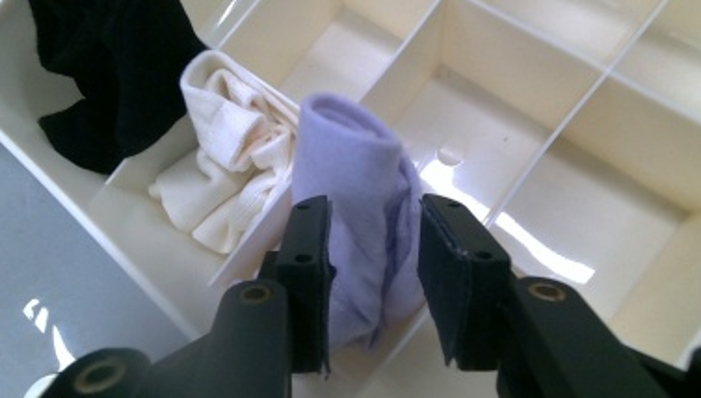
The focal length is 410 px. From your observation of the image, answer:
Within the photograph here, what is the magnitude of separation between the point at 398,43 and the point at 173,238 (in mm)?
128

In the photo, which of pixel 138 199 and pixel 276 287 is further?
pixel 138 199

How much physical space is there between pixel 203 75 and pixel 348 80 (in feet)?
0.231

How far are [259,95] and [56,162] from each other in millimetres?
71

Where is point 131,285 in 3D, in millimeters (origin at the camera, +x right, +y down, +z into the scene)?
(-104, 41, 188)

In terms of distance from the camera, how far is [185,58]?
0.452 feet

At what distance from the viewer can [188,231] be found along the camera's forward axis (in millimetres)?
152

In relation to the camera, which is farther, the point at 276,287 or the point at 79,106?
the point at 79,106

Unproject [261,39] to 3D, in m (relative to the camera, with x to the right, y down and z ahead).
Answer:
(-0.036, -0.064, 0.162)

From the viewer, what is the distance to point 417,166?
0.569 ft

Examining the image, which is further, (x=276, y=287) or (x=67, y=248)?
(x=67, y=248)

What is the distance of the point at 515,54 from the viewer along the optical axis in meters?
0.141

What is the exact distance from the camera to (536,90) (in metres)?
0.150

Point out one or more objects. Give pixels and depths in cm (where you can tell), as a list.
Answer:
- black sock [105, 56]: 13.2 cm
- cream divided box [588, 101]
- cream sock [220, 168]: 14.8 cm
- rolled lilac sock [356, 196]

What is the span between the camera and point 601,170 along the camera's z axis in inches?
6.30

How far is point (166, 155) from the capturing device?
154 millimetres

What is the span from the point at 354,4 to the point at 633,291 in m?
0.164

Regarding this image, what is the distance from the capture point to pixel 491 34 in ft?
0.458
